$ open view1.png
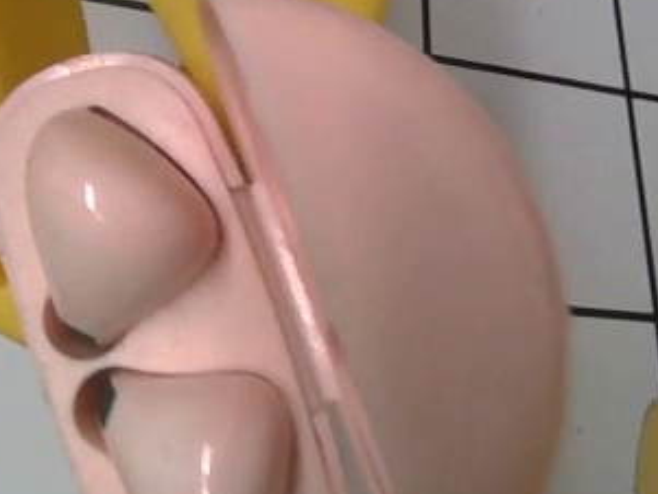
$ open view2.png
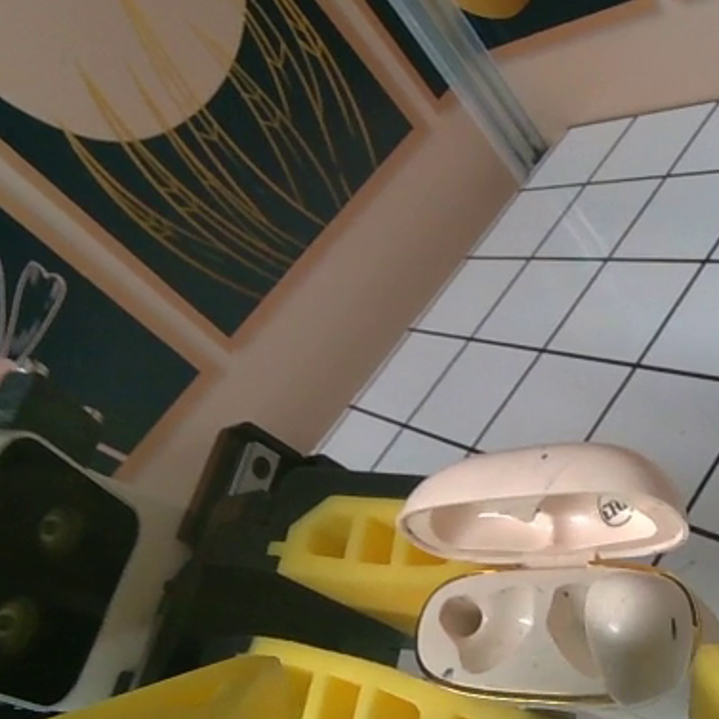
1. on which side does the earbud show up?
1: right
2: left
1
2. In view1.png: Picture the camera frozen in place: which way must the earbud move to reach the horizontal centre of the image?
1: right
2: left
1
